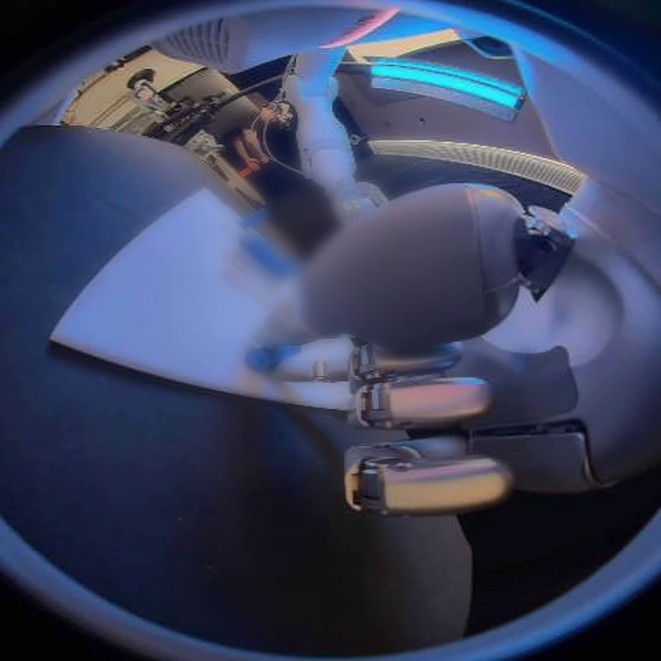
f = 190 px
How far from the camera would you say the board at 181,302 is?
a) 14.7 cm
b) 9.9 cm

b

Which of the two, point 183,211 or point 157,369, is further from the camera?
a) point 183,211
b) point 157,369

a

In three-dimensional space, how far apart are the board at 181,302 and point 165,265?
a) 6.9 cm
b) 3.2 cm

b

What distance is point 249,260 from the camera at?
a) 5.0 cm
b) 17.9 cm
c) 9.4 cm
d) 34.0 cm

b

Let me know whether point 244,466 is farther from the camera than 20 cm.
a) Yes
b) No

b

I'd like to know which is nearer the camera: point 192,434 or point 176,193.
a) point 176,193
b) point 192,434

b

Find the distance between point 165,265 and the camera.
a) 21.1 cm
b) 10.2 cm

b

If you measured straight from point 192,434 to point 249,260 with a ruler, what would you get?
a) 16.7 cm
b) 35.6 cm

a

